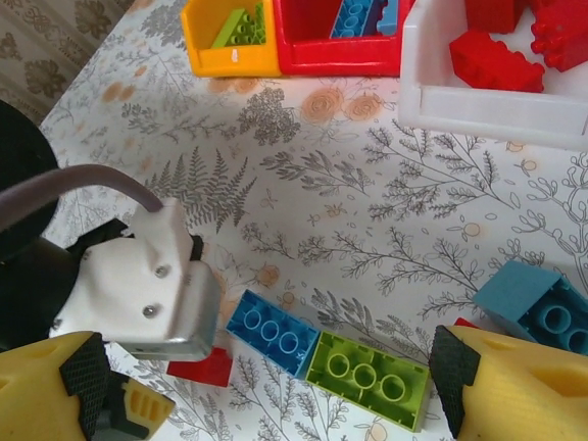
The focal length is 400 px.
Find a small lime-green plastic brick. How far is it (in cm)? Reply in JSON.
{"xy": [387, 385], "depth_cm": 21.4}
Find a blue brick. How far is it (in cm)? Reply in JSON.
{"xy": [274, 333], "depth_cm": 26.1}
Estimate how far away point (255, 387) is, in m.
0.269
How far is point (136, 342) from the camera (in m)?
0.170
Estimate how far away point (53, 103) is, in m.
0.725
